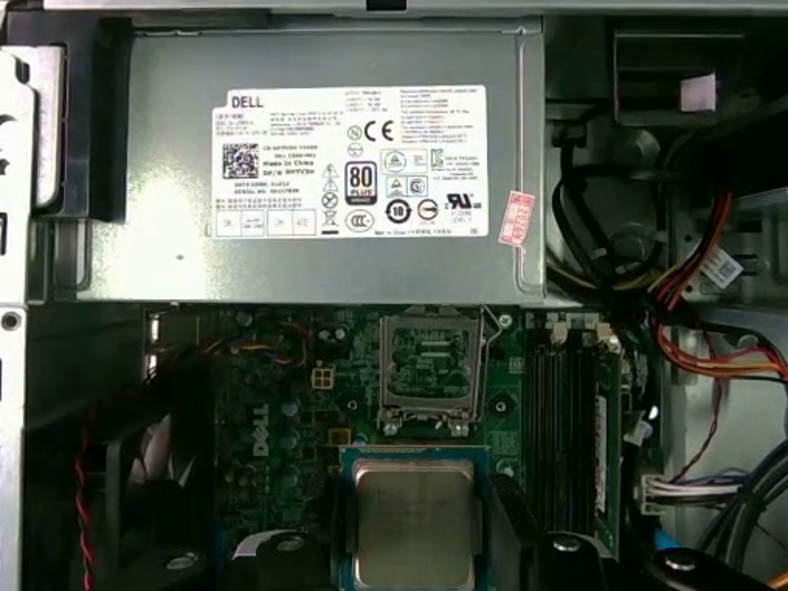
- Trimming the image from the top edge downward, which of the power supply or the cpu stays visible longer?
= the cpu
- If the robot must leave behind whichever item appears nearer the bottom of the photo, which of the power supply or the cpu does it take?
= the power supply
